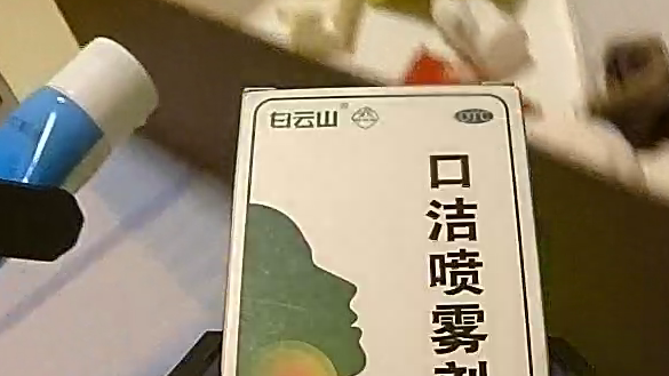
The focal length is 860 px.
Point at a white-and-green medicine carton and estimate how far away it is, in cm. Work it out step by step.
Location: (387, 330)
Opposite edges: (222, 343), (546, 343)
Span in pixels = 546 - 222 = 324 px
Actual span ≈ 5.0 cm
Distance from the camera = focal length × actual span / span in pixels = 860 × 5.0 / 324 = 13.3 cm
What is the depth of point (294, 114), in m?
0.150
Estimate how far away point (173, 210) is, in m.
0.385
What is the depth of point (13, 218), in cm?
18.1
